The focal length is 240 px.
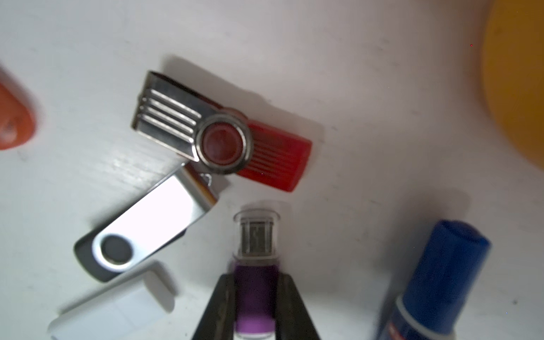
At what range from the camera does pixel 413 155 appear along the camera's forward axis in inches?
3.41

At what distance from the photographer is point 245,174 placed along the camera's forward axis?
7.6 cm

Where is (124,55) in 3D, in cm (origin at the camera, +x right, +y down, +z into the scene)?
(-4.8, -3.5, 7.0)

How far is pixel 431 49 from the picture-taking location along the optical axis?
7.5cm

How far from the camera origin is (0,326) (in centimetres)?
10.5

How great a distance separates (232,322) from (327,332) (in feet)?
0.17

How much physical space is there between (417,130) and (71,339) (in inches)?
6.27

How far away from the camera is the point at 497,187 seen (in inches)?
3.65

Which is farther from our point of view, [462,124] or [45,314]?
[45,314]

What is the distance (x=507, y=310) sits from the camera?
0.11m

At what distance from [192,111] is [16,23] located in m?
0.06

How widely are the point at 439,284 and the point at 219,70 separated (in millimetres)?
100

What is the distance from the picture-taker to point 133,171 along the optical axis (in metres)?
0.08

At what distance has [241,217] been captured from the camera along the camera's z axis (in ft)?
0.29

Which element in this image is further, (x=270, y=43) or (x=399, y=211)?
(x=399, y=211)

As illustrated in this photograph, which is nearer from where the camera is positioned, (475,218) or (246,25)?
(246,25)

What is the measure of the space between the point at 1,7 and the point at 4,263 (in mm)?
96

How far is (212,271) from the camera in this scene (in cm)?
10.0

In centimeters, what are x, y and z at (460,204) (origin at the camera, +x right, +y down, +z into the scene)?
(6.7, 1.1, 9.4)

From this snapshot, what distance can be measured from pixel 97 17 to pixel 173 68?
1.05 inches

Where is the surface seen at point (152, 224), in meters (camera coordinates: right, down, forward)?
(-0.042, 0.018, 0.081)
